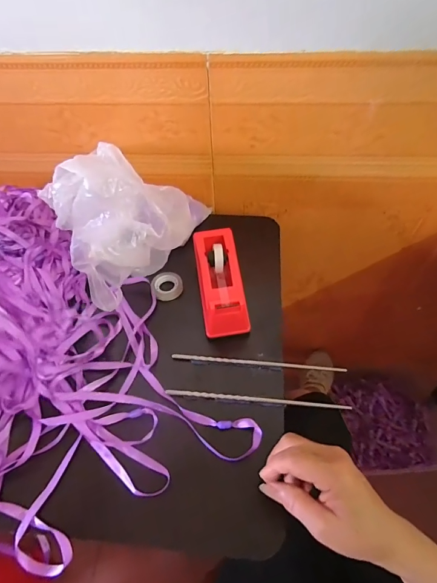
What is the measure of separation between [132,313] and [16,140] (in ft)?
1.22

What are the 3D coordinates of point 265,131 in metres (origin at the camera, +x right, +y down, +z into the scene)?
(0.074, -0.252, 0.536)

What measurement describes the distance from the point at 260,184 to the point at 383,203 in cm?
23.0

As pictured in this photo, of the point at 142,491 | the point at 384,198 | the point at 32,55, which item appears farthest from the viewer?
the point at 384,198

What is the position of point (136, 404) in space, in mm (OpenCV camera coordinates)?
(-100, 138, 422)

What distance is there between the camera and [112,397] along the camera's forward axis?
1.401 ft

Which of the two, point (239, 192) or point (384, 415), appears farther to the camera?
point (384, 415)

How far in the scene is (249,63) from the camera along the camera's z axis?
17.82 inches

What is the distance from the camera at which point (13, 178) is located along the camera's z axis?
650mm

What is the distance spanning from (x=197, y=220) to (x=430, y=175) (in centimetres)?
41.3

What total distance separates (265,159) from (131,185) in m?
0.27

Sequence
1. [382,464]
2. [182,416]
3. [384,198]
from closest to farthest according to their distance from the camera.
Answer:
1. [182,416]
2. [384,198]
3. [382,464]

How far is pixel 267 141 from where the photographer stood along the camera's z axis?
0.55m

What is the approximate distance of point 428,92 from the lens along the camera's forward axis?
459 mm

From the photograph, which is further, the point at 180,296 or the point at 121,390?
the point at 180,296

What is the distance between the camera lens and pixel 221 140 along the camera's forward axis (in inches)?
21.77

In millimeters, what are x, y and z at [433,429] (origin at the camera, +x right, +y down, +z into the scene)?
(630, 404, 1012)

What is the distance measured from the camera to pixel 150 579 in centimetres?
91.2

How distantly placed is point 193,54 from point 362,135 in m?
0.27

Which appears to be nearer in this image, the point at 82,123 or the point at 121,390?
the point at 121,390

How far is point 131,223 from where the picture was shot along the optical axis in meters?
0.43

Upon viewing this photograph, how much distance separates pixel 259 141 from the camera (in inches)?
21.51

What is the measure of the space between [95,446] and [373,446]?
34.80 inches
